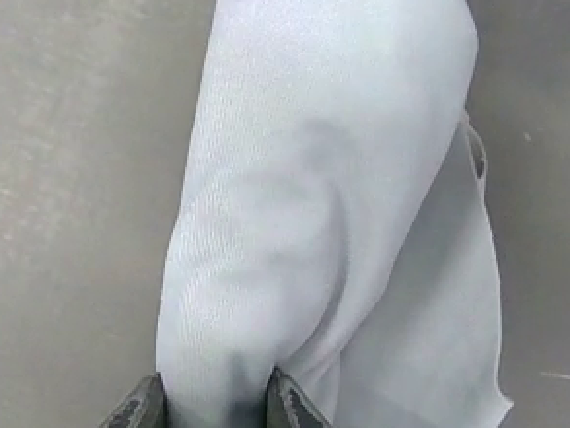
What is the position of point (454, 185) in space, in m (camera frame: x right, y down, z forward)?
(0.033, -0.005, 0.154)

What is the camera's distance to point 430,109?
4.90 inches

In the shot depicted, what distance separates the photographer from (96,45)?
14.5 cm

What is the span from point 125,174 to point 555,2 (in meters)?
0.089

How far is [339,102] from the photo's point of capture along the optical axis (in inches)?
5.00

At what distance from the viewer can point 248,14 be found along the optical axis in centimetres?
13.1

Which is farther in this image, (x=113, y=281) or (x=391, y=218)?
(x=113, y=281)

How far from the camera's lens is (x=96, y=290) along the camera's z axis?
153mm

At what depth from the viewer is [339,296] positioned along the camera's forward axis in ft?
0.439

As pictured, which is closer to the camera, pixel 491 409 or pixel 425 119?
pixel 425 119

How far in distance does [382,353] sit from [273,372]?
28 mm

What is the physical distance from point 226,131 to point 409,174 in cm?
3.1

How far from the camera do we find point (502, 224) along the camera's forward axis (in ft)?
0.527

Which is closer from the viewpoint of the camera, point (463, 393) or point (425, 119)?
point (425, 119)

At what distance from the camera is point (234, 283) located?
0.415 feet

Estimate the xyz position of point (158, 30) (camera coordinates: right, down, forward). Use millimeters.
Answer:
(-24, -34, 146)

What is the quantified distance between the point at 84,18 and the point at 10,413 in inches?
3.22

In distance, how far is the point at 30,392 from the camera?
0.155 metres

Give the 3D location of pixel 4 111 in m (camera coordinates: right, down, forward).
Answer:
(-0.054, -0.019, 0.145)
